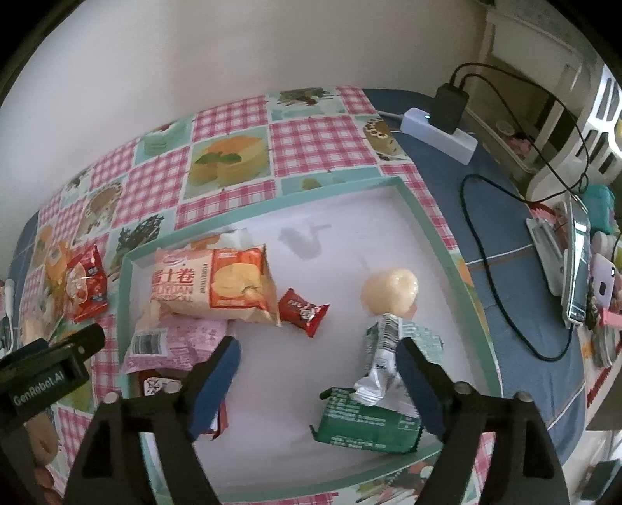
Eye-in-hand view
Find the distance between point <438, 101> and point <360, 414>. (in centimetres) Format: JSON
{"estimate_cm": 35.0}

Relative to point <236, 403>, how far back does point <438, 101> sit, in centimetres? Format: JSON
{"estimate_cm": 6.2}

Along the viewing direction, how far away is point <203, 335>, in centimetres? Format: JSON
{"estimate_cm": 14.3}

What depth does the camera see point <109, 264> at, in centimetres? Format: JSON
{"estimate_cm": 21.6}

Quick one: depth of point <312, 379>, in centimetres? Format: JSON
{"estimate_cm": 16.5}

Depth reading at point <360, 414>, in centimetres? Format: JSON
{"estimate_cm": 13.1}

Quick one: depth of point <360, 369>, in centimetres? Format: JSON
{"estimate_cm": 16.7}

